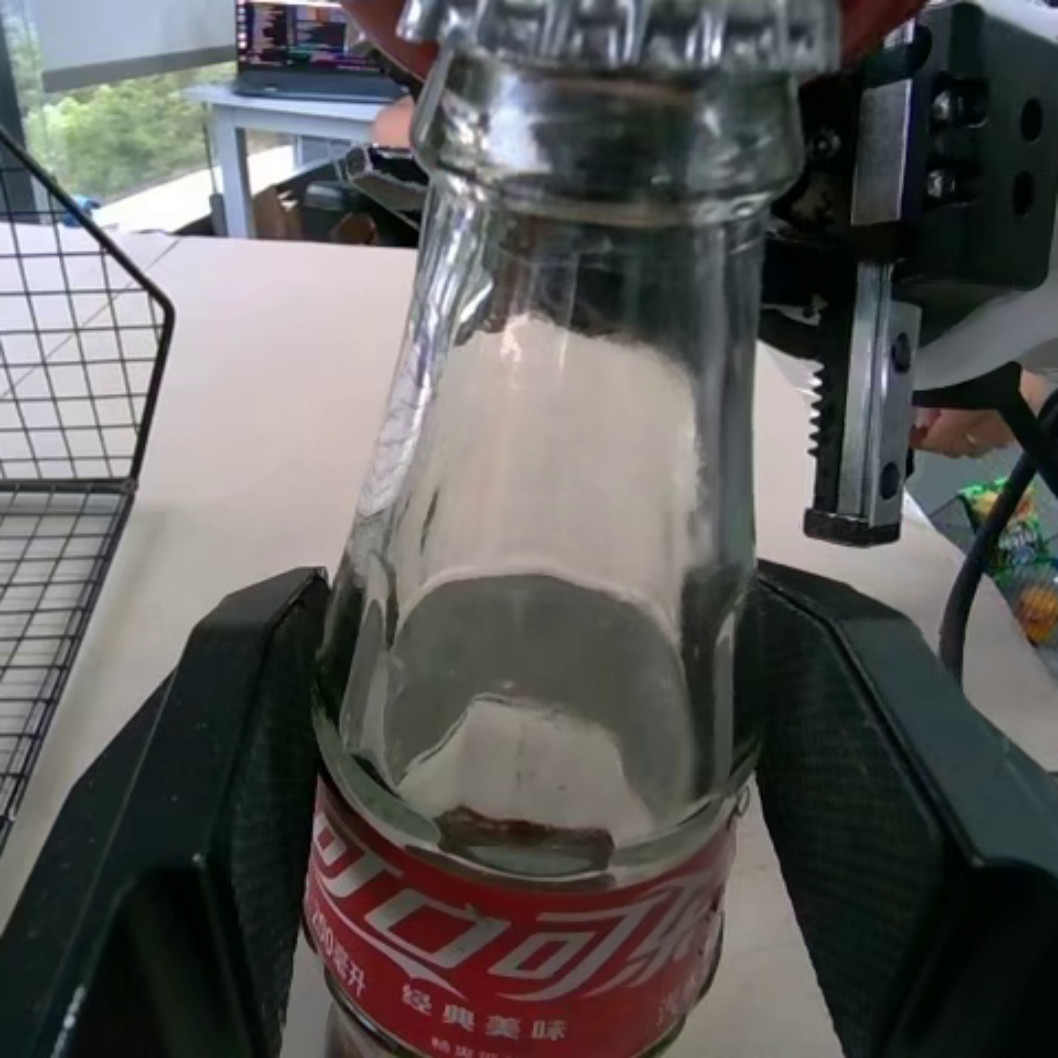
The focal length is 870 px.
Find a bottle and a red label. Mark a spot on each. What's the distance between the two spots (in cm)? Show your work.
Bottle: at (455, 832), depth ≈ 7.6 cm
Red label: at (463, 968), depth ≈ 8.1 cm
Difference across the image ≈ 1.5 cm
Depth difference = 8.1 - 7.6 = 0.5 cm
Total distance = √(difference across the image² + depth difference²) = √(1.5² + 0.5²) = 1.6 cm
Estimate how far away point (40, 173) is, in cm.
24.8
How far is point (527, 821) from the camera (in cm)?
7.5
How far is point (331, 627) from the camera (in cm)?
8.4
